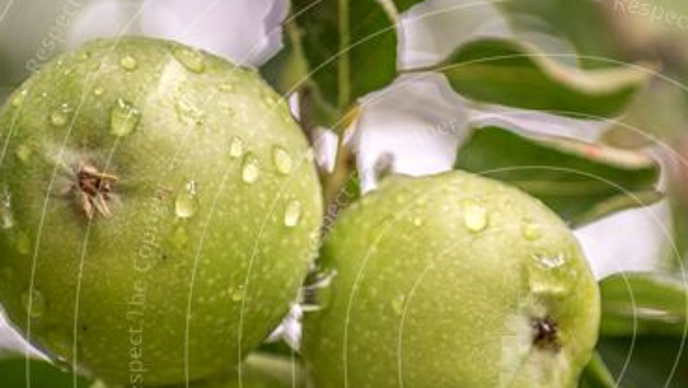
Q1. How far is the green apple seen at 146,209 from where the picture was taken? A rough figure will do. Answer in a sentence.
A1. The distance from the camera to the green apple seen at 146,209 is 306 mm.

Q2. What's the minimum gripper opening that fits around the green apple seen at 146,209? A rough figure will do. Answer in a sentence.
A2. Edge to edge, the green apple seen at 146,209 spans 50 mm.

